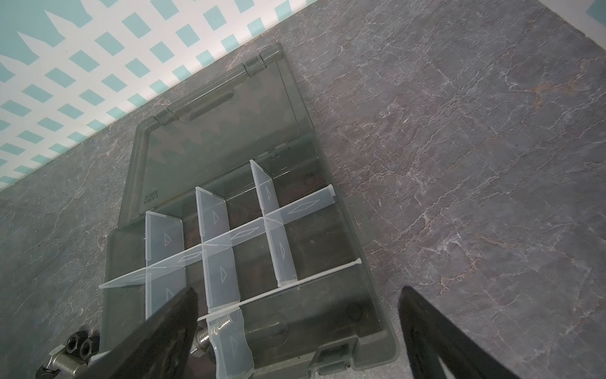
Query: For the part of the grey organizer box at (211,216) to be deleted by the crop, which half of the frame should be trimmed off, left or right? Format: JSON
Result: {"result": "left"}
Query: Moving sideways at a steady speed, the grey organizer box at (211,216) would exit the picture slowest by heading which way, left or right? Format: JSON
Result: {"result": "right"}
